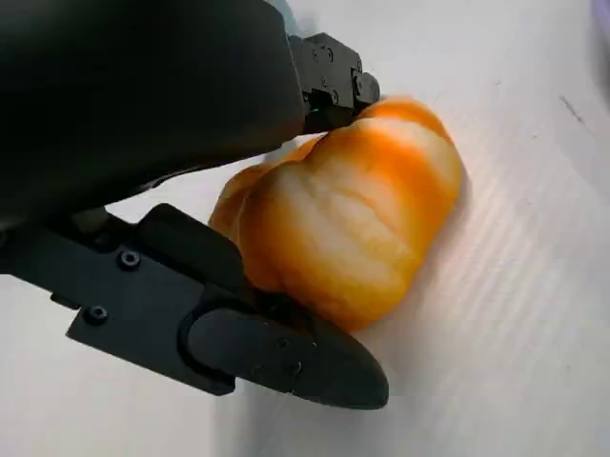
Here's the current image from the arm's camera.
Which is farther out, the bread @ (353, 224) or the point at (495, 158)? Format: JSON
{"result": "point at (495, 158)"}
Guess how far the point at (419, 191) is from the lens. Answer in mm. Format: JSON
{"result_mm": 118}
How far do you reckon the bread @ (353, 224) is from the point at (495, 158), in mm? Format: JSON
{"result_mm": 65}
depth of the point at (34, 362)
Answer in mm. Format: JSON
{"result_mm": 298}
